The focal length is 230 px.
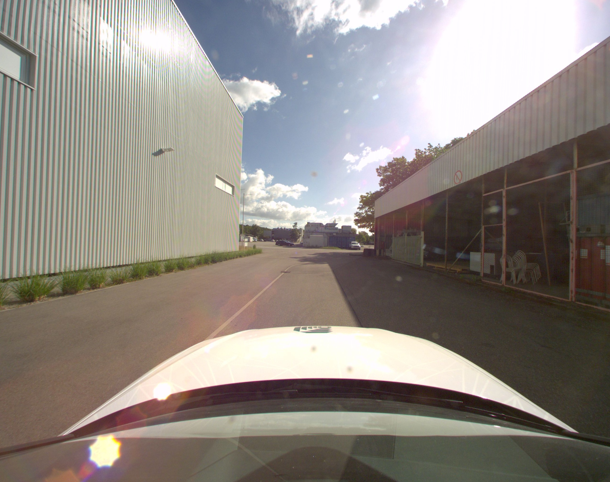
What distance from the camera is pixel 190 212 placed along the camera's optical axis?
50.3ft

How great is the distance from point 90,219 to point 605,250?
15.1m

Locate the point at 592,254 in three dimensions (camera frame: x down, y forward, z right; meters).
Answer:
(0.32, 5.18, 6.64)

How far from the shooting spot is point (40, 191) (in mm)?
7172

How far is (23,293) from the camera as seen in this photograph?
198 inches

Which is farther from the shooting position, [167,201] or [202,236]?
[202,236]

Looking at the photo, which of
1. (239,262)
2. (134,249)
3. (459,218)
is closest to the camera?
(134,249)

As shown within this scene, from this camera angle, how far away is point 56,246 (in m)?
7.63

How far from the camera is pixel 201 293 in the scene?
678 centimetres

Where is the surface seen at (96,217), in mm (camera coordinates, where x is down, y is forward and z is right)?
(-891, 8942, -7916)

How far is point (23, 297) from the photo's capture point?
16.5ft

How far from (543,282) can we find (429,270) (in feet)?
13.3

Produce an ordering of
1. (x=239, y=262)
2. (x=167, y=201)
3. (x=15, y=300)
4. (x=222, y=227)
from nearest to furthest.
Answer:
(x=15, y=300) < (x=167, y=201) < (x=239, y=262) < (x=222, y=227)

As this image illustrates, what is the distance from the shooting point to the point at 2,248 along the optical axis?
20.9 ft

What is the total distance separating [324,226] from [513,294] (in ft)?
193

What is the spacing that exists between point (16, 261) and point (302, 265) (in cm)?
1124

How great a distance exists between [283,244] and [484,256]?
5419 cm

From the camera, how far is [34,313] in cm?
454

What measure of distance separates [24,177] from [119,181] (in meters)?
3.25

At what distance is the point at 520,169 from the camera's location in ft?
37.9

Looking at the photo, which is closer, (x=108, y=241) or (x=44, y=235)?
(x=44, y=235)

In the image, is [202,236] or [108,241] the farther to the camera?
[202,236]

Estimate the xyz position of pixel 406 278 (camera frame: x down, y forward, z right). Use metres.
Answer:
(1.53, 9.31, 4.14)
